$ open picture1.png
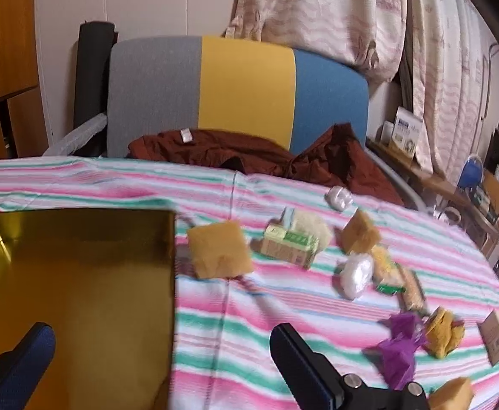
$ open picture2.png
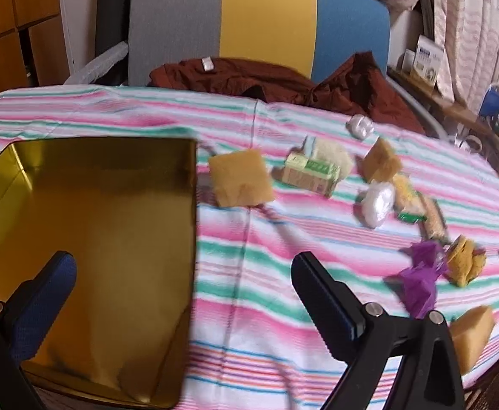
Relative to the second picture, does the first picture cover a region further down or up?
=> up
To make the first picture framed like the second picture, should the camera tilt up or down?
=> down
